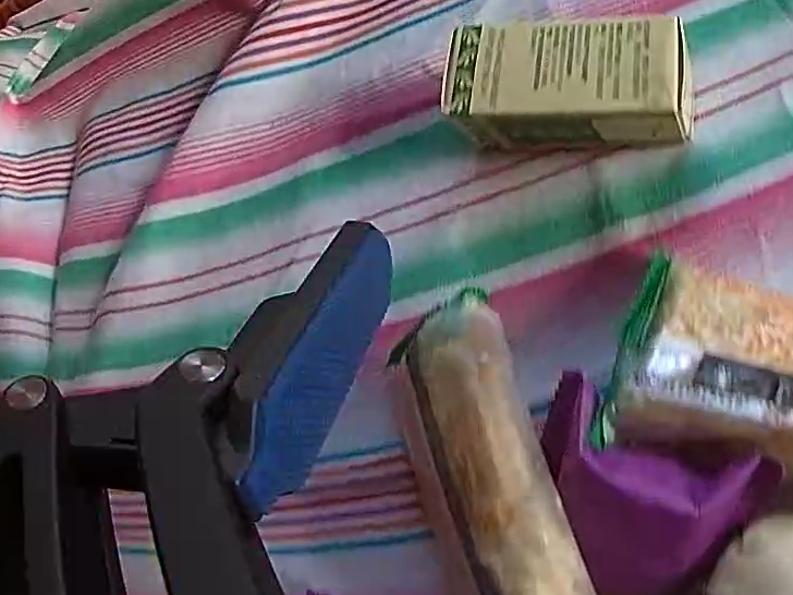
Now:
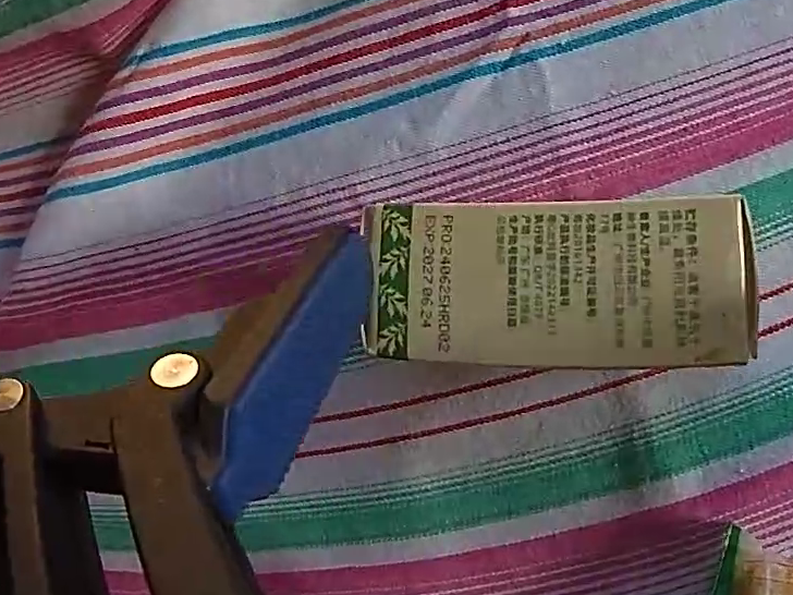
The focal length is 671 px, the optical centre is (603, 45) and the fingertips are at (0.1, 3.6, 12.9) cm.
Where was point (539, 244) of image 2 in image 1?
[557, 42]
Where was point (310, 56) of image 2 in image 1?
out of view
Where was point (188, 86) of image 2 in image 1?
[316, 13]
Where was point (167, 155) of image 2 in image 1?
[299, 59]
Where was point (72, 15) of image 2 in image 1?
out of view
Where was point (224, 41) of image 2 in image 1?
out of view
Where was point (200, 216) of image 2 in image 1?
[320, 95]
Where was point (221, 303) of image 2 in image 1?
[334, 143]
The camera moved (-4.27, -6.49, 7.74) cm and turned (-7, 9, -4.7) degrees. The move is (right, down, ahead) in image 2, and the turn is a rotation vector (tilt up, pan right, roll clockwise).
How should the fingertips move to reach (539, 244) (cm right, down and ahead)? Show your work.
In image 1: (557, 42)
Lens distortion: small
Corrected for the turn = (557, 42) rotated by (7, -9, 4.7) degrees = (452, -50)
Disparity in y = -50 − 244 = -294 px
Pixels from centre = -50 − 45 = -95 px
Depth = (focal length × move down − pixels from centre × move ahead) / disparity = (671 × (-6.49) − (-95) × 7.74) / (-294) = (-4354.79 − (-735.3)) / (-294) = -3619.49 / (-294) = 12.3 cm
Right of the camera ≈ -1.2 cm
Down from the camera ≈ 3.8 cm
Offset = (right, down, depth) − fingertips = (-1.2, 3.8, 12.3) − (0.1, 3.6, 12.9) = (-1.3, 0.2, -0.6) cm
Between the fingers? yes
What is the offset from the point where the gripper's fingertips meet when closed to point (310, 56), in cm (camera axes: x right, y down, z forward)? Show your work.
In image 1: out of view, so can't triangulate
Depth ≈ 16.5 cm
Right of the camera ≈ -7.7 cm
Down from the camera ≈ 0.3 cm
Offset = (right, down, depth) − fingertips = (-7.7, 0.3, 16.5) − (0.1, 3.6, 12.9) = (-7.8, -3.3, 3.6) cm
Between the fingers? no
